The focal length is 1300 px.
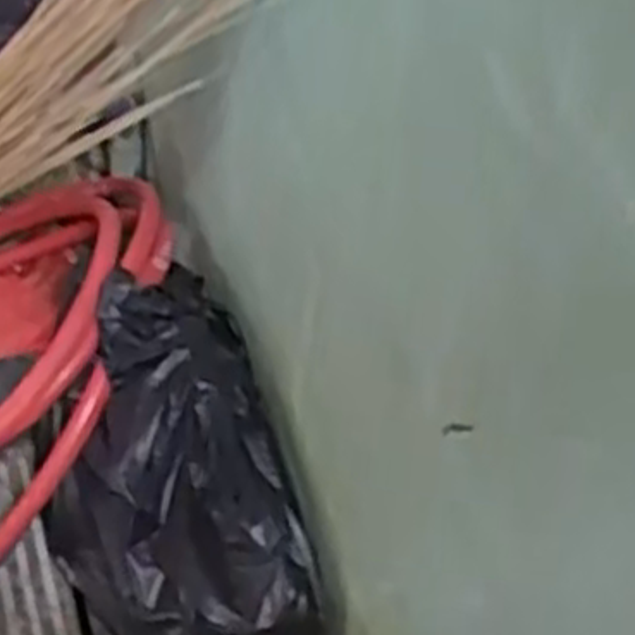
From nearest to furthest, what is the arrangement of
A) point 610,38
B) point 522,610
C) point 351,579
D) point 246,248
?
1. point 610,38
2. point 522,610
3. point 351,579
4. point 246,248

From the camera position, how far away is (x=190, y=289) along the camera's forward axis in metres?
0.899

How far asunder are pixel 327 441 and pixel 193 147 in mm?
234

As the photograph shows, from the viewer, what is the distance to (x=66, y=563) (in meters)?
0.921

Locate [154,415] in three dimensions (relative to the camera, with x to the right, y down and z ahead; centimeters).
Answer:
(-10.4, 6.2, 82.2)

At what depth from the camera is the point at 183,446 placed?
2.808 feet

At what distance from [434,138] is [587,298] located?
0.571 feet

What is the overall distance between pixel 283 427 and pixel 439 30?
13.99 inches

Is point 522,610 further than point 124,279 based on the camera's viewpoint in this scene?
No

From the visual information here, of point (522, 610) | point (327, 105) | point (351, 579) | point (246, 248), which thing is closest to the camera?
point (522, 610)

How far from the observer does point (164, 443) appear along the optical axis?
839 mm

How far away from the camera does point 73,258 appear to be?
1.118m

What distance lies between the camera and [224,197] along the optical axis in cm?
86.8

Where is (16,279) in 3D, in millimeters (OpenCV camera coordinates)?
(-254, -32, 1087)

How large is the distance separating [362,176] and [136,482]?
257 millimetres

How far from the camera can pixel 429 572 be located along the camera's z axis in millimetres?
653

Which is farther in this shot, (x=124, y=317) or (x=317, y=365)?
(x=124, y=317)

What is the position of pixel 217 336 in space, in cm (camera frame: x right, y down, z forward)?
(-6.9, 1.3, 89.7)

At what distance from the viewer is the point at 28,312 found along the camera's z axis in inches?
41.67

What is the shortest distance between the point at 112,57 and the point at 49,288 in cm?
36.9

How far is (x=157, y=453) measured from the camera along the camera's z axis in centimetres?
83.7

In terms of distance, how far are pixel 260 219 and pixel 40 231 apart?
344mm

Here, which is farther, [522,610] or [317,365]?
[317,365]
